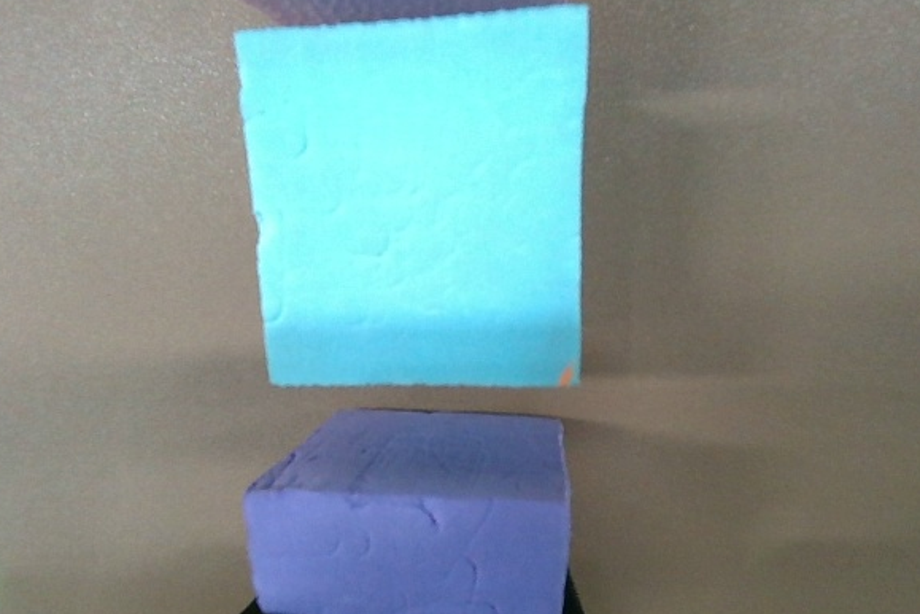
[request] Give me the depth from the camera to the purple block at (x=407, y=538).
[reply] 4.4 in
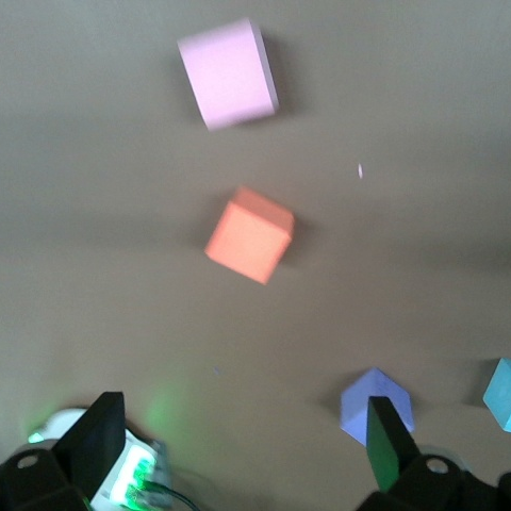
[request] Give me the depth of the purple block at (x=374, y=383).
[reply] 19.3 in
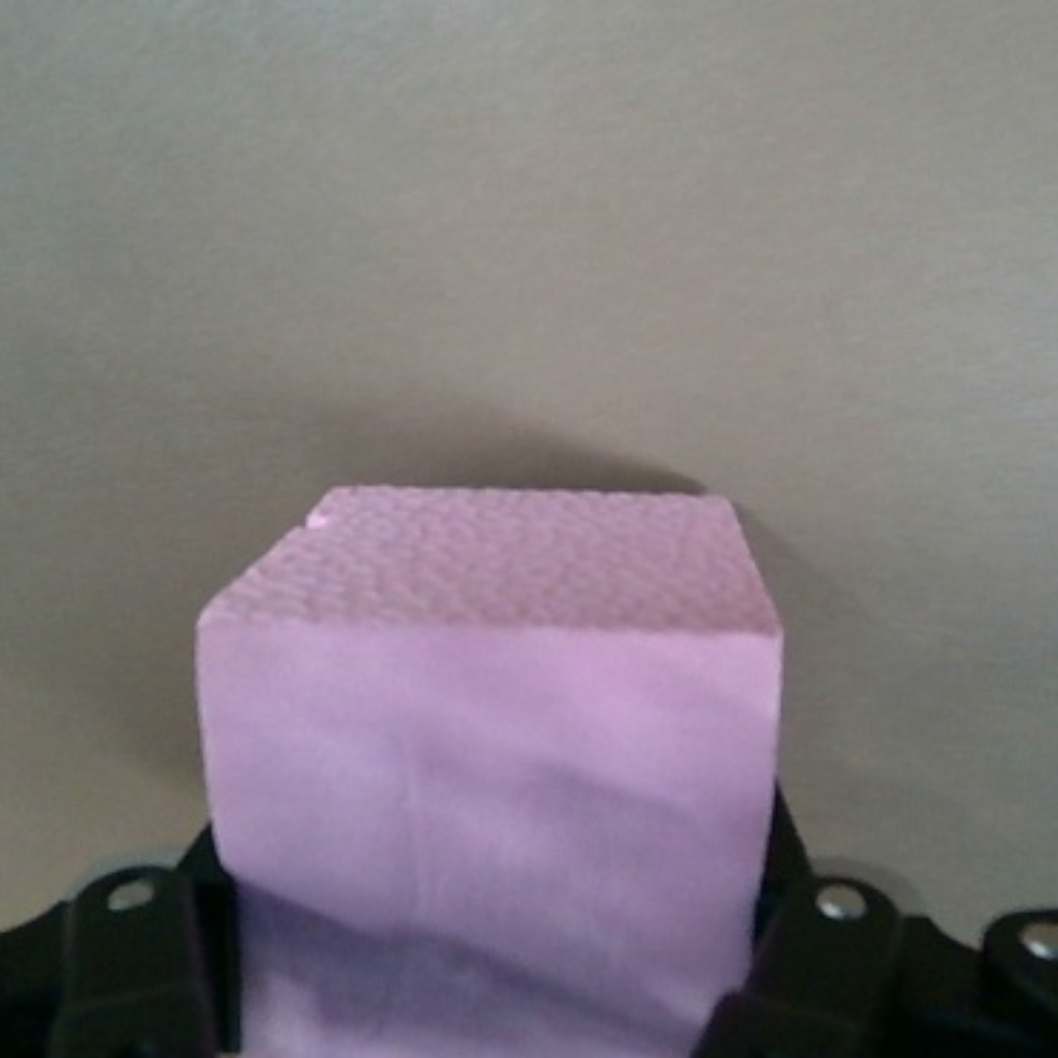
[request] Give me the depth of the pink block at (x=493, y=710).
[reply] 4.5 in
